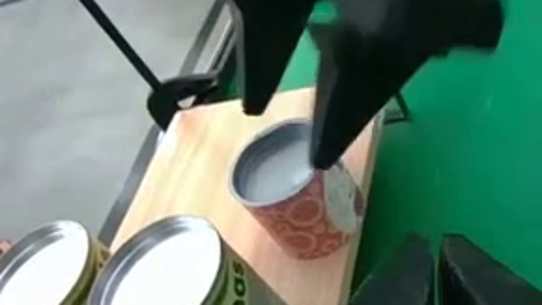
Input: Depth reading at the surface at [45, 294]? Reply in plain English.
Output: The surface at [45, 294] lies at roughly 31.1 cm from the camera.
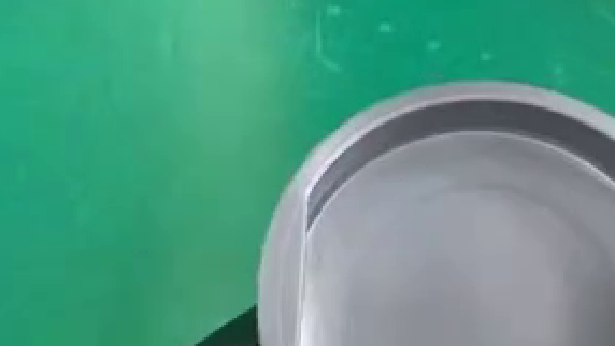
Input: Depth reading at the surface at [437, 78]? Reply in plain English.
Output: The surface at [437, 78] lies at roughly 16.8 cm from the camera.
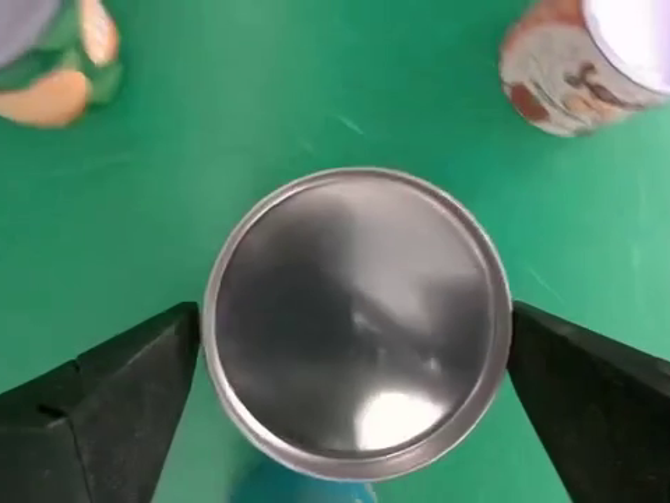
Input: Depth reading at the surface at [425, 310]? Reply in plain English.
Output: The surface at [425, 310] lies at roughly 10.7 cm from the camera.
